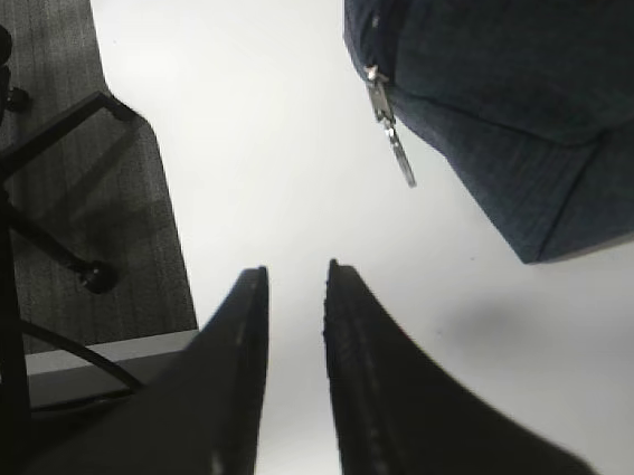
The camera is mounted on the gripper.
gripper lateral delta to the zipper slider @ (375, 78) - 21 millimetres to the right
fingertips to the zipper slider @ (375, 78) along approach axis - 37 millimetres
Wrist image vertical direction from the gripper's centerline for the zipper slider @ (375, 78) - up
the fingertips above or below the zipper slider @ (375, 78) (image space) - below
